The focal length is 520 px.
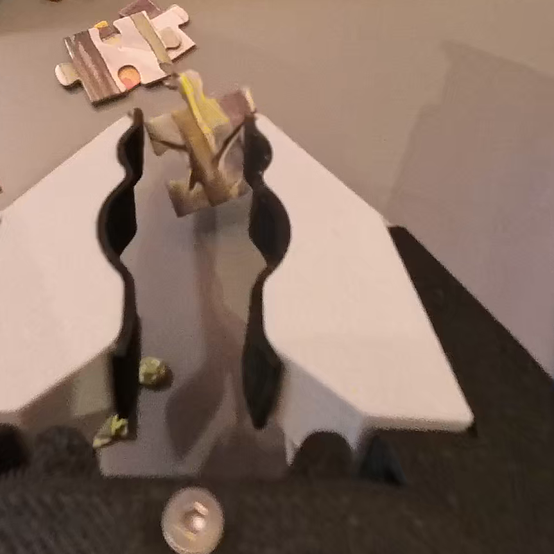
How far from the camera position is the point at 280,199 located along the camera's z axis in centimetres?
10.0

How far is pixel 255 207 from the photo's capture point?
0.108 meters

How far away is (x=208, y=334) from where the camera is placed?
167mm

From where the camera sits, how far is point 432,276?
89 millimetres

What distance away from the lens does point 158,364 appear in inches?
6.26
